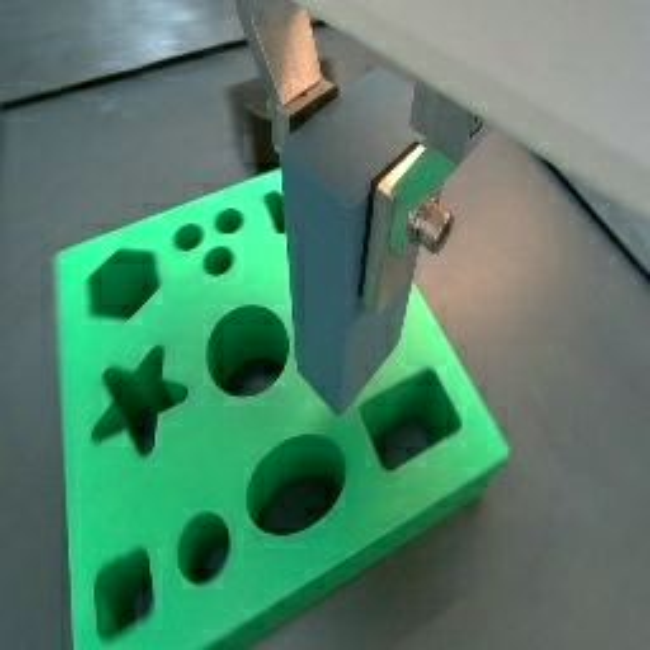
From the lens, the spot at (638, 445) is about 27 cm away.
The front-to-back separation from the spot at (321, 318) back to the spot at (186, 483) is 6 cm.
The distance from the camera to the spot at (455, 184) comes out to 40 cm.
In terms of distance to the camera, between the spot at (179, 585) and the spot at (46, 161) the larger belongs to the spot at (46, 161).
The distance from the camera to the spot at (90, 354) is 25 cm.
